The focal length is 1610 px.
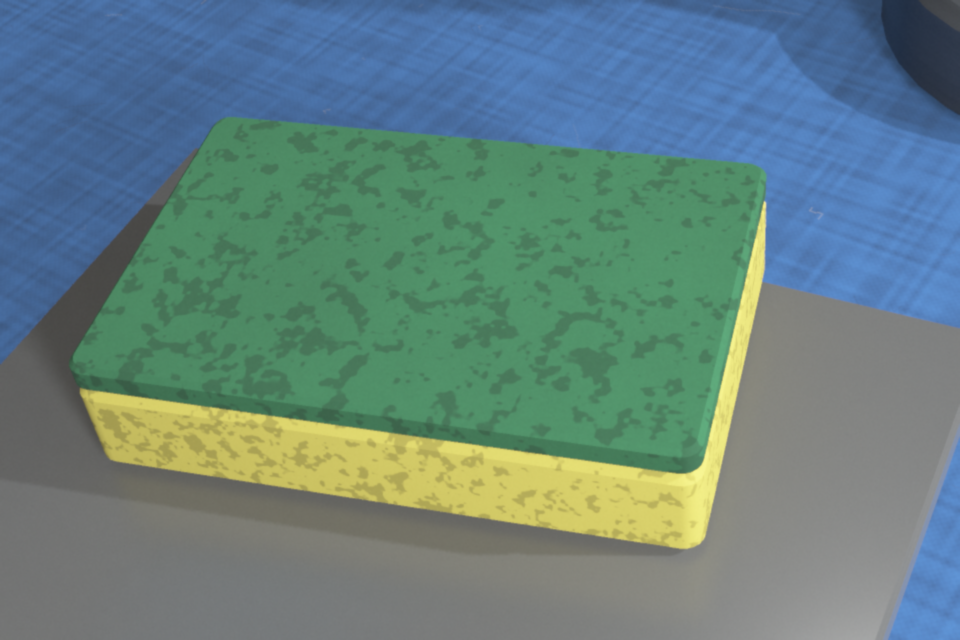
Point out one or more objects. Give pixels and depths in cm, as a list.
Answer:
- sponge [439,325]: 27.6 cm

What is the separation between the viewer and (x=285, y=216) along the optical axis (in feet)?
0.99

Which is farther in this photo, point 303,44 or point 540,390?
point 303,44

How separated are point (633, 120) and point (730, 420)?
0.706ft

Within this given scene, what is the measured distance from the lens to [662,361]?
0.27 meters

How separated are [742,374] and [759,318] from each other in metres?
0.01

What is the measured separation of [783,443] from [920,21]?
0.727 ft

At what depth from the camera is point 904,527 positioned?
0.27 m

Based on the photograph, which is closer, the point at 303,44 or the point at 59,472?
the point at 59,472

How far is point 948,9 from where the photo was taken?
0.45 metres

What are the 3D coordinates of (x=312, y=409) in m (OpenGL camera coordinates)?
(-0.028, -0.015, -0.268)

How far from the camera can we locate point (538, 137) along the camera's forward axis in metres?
0.48

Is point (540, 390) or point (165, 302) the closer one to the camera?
point (540, 390)

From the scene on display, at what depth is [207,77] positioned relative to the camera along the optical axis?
1.725 feet

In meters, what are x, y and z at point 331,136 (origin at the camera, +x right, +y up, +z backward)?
(-0.029, 0.036, -0.318)

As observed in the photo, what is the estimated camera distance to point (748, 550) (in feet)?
0.88

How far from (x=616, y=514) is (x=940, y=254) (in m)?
0.20

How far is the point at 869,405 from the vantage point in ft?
0.94
